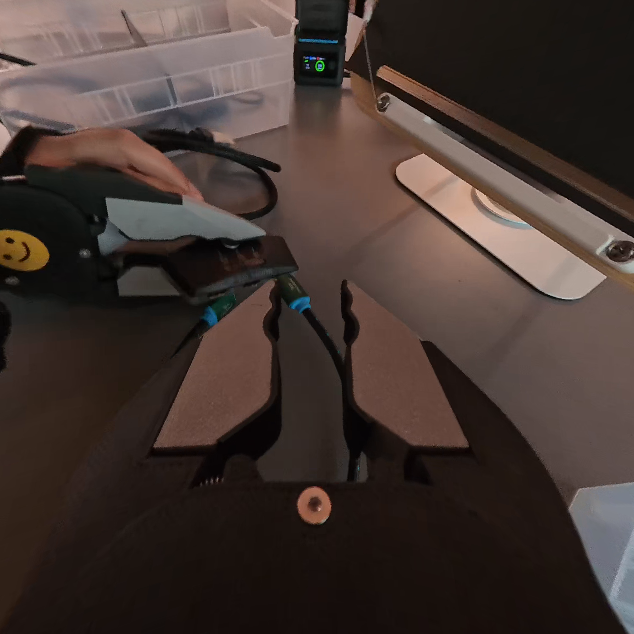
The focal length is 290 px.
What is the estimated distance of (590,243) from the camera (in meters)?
0.16

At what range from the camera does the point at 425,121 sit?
20.9 centimetres

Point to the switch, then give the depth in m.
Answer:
(237, 264), 0.199 m

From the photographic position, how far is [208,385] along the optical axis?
0.08 meters

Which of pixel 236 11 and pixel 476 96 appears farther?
pixel 236 11

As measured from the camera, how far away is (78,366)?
0.21 m

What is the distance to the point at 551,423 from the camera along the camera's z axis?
0.656 ft

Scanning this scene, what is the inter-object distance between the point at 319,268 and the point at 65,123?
276 millimetres

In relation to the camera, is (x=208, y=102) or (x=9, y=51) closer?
(x=208, y=102)

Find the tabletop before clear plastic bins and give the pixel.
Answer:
[138, 61]

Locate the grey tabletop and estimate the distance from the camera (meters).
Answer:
[377,227], 0.288 meters

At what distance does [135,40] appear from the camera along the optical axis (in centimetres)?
35.2

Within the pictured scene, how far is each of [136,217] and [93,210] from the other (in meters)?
0.02

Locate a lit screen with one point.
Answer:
(316, 64)

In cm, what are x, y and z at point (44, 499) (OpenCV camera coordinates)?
(-16.0, 10.6, 16.7)

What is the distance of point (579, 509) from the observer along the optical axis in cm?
17.0

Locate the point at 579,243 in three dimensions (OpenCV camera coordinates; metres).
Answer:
(0.153, -0.043, 0.169)

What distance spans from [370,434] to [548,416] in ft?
0.66

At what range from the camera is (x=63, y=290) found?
179mm

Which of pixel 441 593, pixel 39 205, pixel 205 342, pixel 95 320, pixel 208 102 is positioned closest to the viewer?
pixel 441 593

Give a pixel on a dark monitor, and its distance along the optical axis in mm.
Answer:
[524, 80], 174 mm

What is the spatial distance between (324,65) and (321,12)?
67 mm
